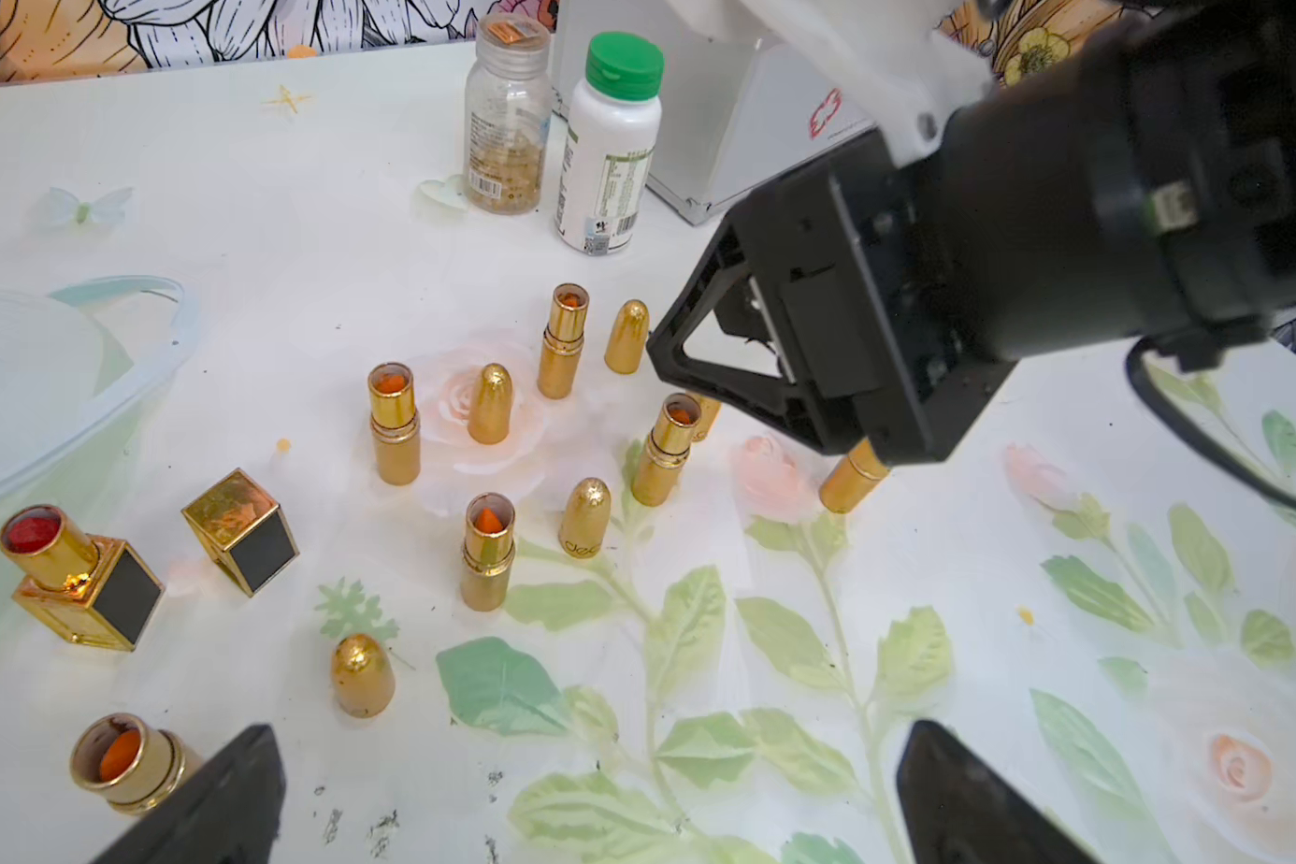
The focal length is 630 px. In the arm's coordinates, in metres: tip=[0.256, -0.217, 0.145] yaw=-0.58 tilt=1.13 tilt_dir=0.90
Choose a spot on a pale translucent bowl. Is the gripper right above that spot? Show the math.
Pale translucent bowl: pixel (169, 328)
Going straight down, the gripper lands at: (524, 851)
Gap right in the image ≈ -0.186 m
Gap up in the image ≈ 0.201 m
Image right, in the arm's axes = (cos(yaw), sin(yaw)) = (cos(-0.58), sin(-0.58)) = (0.836, -0.548)
Image up, in the arm's axes = (-sin(yaw), cos(yaw)) = (0.548, 0.836)
Move = gap right * image right + gap up * image up = -0.186 * (0.836, -0.548) + 0.201 * (0.548, 0.836) = (-0.045, 0.270) m
New position = tip + move = (0.256, -0.217) + (-0.045, 0.270) = (0.211, 0.053) m
Length of the move = sqrt((-0.045)^2 + 0.270^2) = 0.274 m
Lined up (within 0.02 m)? 0.274 >= 0.02, so no
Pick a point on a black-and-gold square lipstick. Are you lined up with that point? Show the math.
Black-and-gold square lipstick: pixel (77, 572)
Going straight down, the gripper lands at: (524, 851)
Gap right in the image ≈ -0.146 m
Gap up in the image ≈ 0.064 m
Image right, in the arm's axes = (cos(yaw), sin(yaw)) = (cos(-0.58), sin(-0.58)) = (0.836, -0.548)
Image up, in the arm's axes = (-sin(yaw), cos(yaw)) = (0.548, 0.836)
Move = gap right * image right + gap up * image up = -0.146 * (0.836, -0.548) + 0.064 * (0.548, 0.836) = (-0.087, 0.134) m
New position = tip + move = (0.256, -0.217) + (-0.087, 0.134) = (0.169, -0.083) m
Length of the move = sqrt((-0.087)^2 + 0.134^2) = 0.160 m
Lined up (within 0.02 m)? 0.160 >= 0.02, so no
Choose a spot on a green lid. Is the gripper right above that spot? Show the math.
Green lid: pixel (625, 66)
Going straight down, the gripper lands at: (524, 851)
Gap right in the image ≈ 0.023 m
Gap up in the image ≈ 0.303 m
Image right, in the arm's axes = (cos(yaw), sin(yaw)) = (cos(-0.58), sin(-0.58)) = (0.836, -0.548)
Image up, in the arm's axes = (-sin(yaw), cos(yaw)) = (0.548, 0.836)
Move = gap right * image right + gap up * image up = 0.023 * (0.836, -0.548) + 0.303 * (0.548, 0.836) = (0.185, 0.241) m
New position = tip + move = (0.256, -0.217) + (0.185, 0.241) = (0.441, 0.024) m
Length of the move = sqrt(0.185^2 + 0.241^2) = 0.304 m
Lined up (within 0.02 m)? 0.304 >= 0.02, so no
